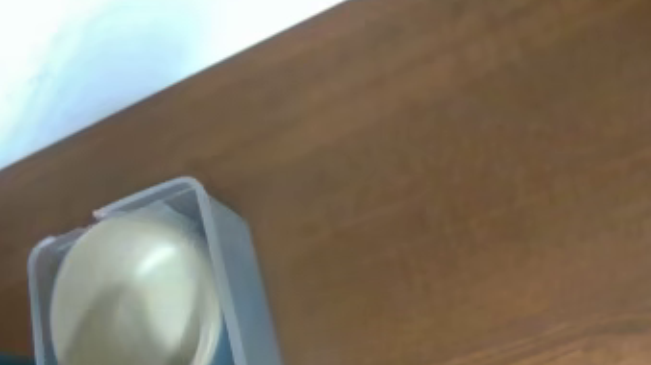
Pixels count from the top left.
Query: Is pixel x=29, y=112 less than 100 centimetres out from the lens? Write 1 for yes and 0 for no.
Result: 1
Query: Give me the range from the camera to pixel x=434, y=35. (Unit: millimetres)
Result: approximately 622 millimetres
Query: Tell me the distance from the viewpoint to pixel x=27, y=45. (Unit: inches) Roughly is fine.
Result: approximately 26 inches
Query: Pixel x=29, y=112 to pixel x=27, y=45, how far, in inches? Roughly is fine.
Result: approximately 4 inches
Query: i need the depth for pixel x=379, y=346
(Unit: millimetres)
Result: approximately 541 millimetres
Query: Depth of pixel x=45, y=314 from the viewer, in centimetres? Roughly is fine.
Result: approximately 58 centimetres
